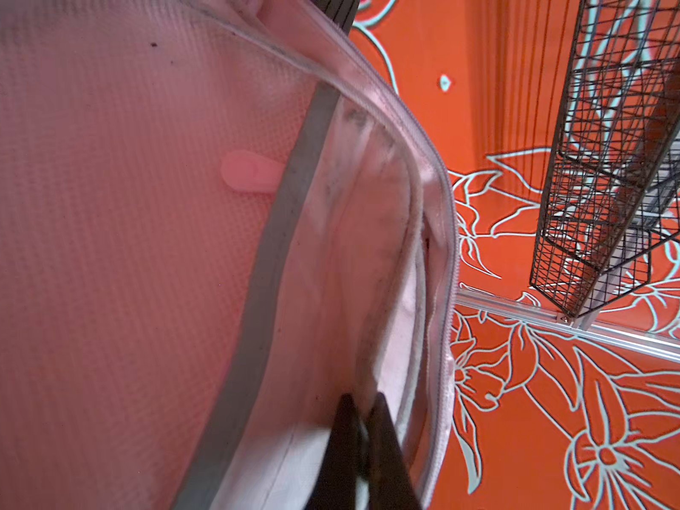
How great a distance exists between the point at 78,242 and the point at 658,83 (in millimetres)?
452

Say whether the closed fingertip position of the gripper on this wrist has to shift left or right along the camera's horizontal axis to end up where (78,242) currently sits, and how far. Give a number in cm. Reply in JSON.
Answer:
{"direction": "left", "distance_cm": 8.7}

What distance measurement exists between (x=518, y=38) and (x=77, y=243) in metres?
0.41

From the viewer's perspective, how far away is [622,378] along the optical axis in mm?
579

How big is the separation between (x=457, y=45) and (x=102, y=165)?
1.237 ft

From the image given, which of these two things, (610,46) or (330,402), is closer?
(330,402)

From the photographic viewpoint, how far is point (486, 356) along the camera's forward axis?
710 millimetres

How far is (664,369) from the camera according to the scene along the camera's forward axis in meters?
0.56

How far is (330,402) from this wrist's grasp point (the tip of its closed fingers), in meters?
0.01

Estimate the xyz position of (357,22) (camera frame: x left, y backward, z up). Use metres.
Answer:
(-0.023, -0.355, 0.277)

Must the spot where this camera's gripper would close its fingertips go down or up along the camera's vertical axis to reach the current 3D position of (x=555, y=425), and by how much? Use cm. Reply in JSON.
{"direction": "down", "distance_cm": 29.3}

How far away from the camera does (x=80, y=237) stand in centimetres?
9.5

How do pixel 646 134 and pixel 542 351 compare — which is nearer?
pixel 646 134

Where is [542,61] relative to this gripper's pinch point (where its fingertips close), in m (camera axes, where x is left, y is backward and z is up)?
(-0.223, -0.204, 0.253)

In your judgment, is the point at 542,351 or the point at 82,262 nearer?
the point at 82,262

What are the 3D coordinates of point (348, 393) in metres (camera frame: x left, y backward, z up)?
(-0.003, -0.092, -0.041)

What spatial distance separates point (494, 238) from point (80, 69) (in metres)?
0.61

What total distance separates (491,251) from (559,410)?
1.167 feet

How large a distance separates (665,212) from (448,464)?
60.1cm

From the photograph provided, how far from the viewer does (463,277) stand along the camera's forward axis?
74.3 cm

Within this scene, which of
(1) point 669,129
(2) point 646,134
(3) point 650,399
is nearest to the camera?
(1) point 669,129

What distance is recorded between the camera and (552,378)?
0.63 meters

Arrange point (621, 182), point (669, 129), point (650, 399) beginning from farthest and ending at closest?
point (650, 399) → point (621, 182) → point (669, 129)

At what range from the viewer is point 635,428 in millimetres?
536

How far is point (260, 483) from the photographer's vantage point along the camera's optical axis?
0.10 meters

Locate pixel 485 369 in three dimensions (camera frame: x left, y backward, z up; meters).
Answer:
(-0.367, -0.698, -0.265)

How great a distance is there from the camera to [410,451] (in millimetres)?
101
